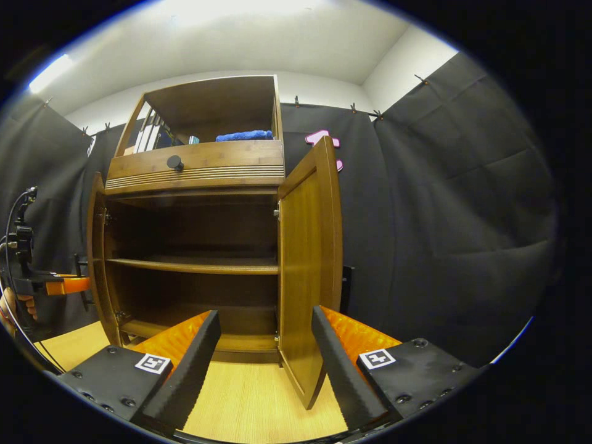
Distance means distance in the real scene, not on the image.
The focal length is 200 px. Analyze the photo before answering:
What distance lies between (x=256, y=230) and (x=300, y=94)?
3.984 ft

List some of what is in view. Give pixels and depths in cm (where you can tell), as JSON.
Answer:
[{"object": "blue cloth", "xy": [244, 136], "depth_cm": 54.3}, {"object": "brown wooden shoe cabinet", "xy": [195, 172], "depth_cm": 46.9}, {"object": "table", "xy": [246, 394]}]

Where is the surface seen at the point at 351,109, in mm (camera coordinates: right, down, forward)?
(444, -920, 1193)

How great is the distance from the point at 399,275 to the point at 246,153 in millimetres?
976

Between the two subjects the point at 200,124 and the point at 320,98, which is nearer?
the point at 200,124

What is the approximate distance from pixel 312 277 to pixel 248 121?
1003mm

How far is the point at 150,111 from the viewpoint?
2.025ft

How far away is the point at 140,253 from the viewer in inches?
23.24

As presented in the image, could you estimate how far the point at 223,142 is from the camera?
50.2cm

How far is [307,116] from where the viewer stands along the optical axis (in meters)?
1.103

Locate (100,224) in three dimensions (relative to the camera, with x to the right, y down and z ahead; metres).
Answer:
(-0.563, 0.005, 0.366)

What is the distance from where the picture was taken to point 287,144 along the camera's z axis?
3.365 ft

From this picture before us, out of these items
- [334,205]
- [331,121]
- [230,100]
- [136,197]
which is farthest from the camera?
[331,121]

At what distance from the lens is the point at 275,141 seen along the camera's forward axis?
1.728ft

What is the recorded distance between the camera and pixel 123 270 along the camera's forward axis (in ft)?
1.549

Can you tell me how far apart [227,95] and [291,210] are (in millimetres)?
745

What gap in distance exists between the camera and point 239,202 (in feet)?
2.156

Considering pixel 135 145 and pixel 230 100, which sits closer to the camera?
pixel 135 145
